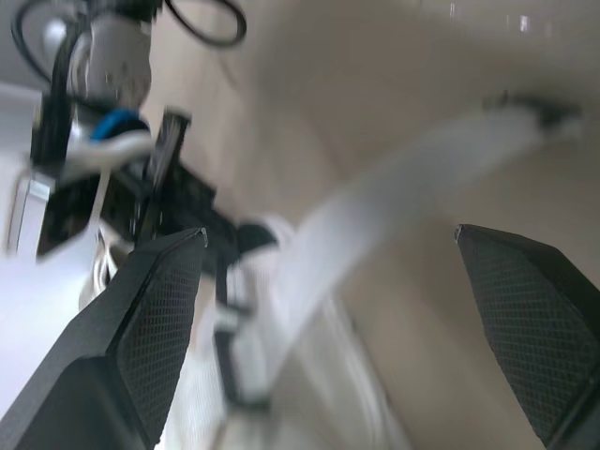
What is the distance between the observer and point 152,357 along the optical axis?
0.214 feet

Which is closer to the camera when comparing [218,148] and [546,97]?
[546,97]

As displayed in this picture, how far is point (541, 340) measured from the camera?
0.221 ft

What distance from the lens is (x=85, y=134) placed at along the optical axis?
0.205m

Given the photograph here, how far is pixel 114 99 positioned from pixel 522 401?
0.258 m

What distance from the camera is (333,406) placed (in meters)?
0.168

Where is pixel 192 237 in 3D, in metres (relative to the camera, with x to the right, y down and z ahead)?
(-0.027, 0.004, 0.093)

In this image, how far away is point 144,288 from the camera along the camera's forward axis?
0.215 ft

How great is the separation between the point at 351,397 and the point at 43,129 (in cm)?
18.2

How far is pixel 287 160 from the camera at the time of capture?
22.6 centimetres

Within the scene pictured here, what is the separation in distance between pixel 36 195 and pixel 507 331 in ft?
0.586

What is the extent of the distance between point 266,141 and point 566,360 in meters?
0.215

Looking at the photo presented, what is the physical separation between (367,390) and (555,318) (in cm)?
10.7

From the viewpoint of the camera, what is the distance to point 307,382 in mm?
178

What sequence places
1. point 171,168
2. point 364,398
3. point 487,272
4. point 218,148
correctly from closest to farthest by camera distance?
point 487,272 < point 364,398 < point 171,168 < point 218,148

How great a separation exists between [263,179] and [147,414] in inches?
7.62

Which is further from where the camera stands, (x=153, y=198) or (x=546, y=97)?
(x=153, y=198)

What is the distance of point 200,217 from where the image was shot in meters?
0.214

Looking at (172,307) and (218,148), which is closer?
(172,307)

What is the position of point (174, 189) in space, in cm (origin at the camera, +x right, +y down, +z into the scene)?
(-7.4, -2.0, 21.8)

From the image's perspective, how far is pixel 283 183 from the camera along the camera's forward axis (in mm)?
226

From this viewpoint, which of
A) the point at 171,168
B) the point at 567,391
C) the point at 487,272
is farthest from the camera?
the point at 171,168

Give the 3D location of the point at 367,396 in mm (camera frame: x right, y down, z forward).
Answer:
(28, 73, 154)
